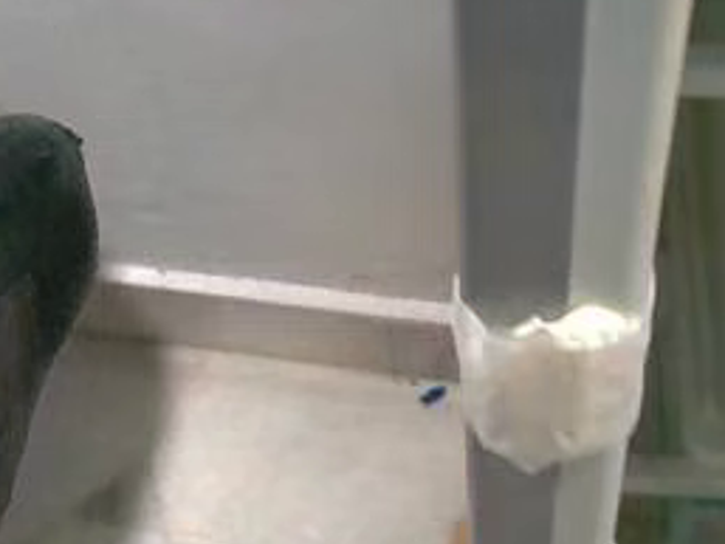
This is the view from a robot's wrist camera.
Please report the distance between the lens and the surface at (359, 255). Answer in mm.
924 mm.

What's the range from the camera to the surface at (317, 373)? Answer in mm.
1033 mm.

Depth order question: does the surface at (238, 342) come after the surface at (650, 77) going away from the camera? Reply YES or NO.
YES.

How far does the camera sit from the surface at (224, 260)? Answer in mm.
967 mm.

